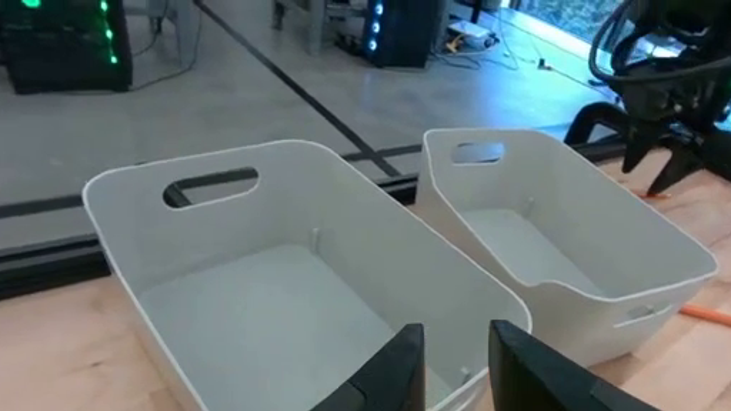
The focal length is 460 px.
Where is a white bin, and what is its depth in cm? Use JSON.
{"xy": [601, 266], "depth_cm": 39.0}
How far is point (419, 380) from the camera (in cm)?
8.1
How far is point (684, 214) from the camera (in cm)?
54.0
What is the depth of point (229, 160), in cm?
27.0
